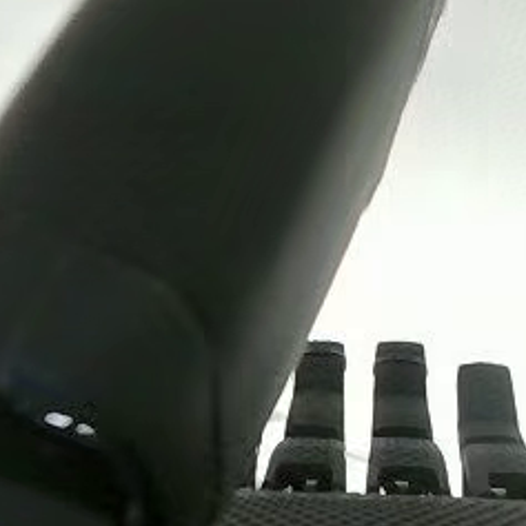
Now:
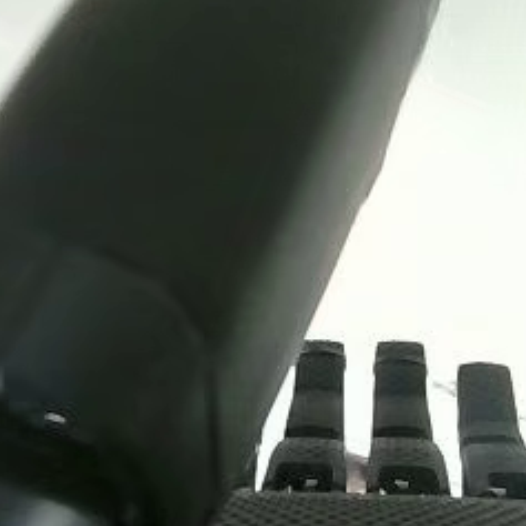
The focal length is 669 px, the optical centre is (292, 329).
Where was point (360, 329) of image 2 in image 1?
hidden
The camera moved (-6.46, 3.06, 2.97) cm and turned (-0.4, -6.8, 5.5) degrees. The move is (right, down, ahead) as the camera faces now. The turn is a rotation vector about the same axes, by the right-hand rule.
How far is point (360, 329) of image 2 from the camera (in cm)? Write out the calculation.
In image 1: hidden, so can't triangulate
Depth by eye: about 58.4 cm
